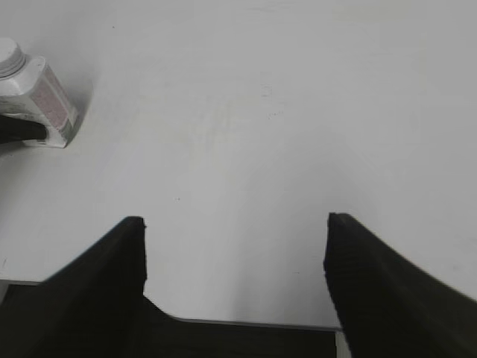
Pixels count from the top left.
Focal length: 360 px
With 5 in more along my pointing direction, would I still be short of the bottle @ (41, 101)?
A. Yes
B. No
A.
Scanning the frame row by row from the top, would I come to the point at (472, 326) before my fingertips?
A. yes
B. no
B.
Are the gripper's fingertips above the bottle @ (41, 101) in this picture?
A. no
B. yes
A.
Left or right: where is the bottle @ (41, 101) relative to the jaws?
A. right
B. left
B.
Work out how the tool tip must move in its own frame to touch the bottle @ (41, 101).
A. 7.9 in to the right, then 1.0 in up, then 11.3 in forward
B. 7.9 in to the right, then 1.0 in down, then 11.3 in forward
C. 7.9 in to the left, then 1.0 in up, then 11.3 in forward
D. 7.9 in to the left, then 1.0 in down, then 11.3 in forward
D.
